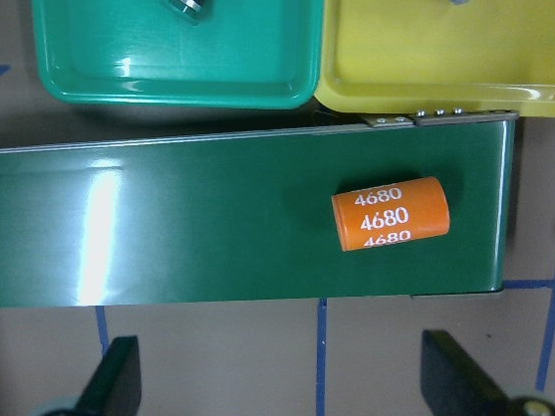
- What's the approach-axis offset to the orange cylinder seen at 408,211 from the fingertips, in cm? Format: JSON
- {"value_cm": 19.8}
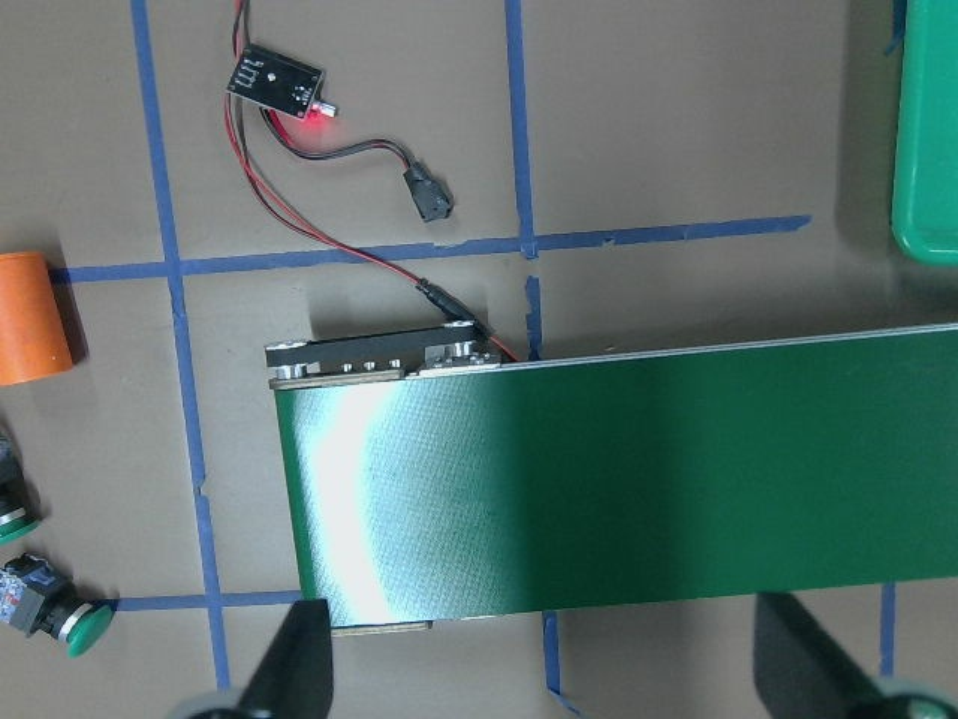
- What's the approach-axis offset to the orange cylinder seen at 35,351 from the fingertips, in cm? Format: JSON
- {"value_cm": 28.3}
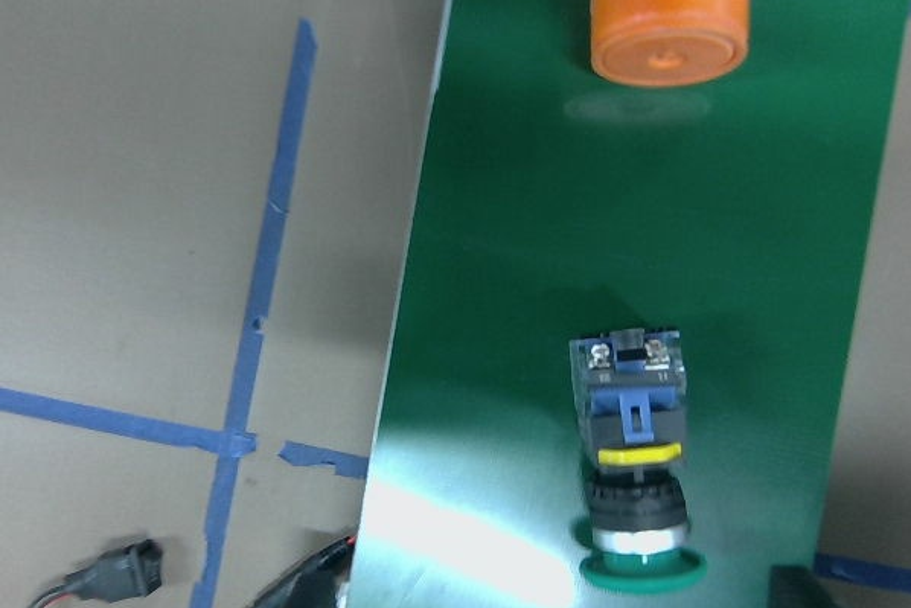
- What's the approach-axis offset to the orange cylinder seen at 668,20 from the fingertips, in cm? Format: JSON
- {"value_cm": 5.6}
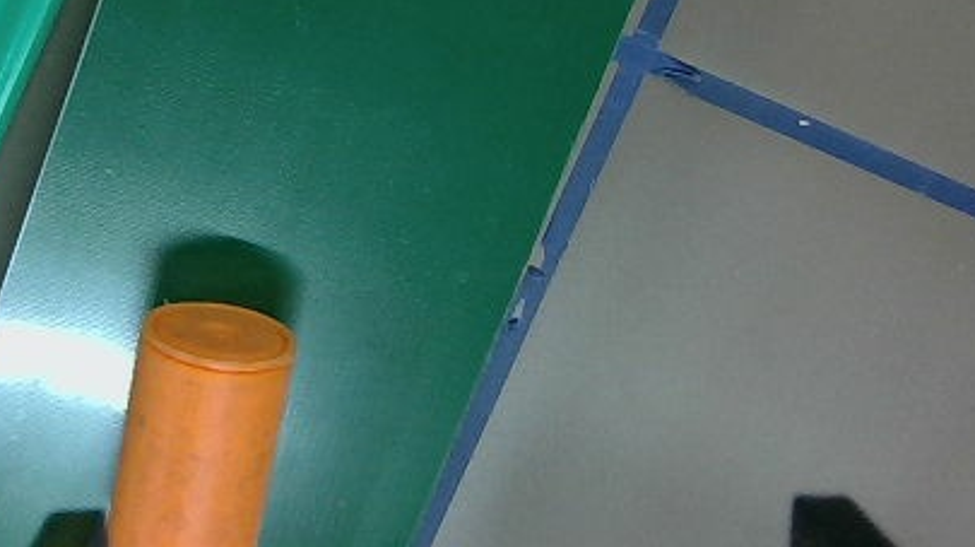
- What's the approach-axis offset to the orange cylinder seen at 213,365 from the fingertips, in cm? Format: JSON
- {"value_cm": 15.8}
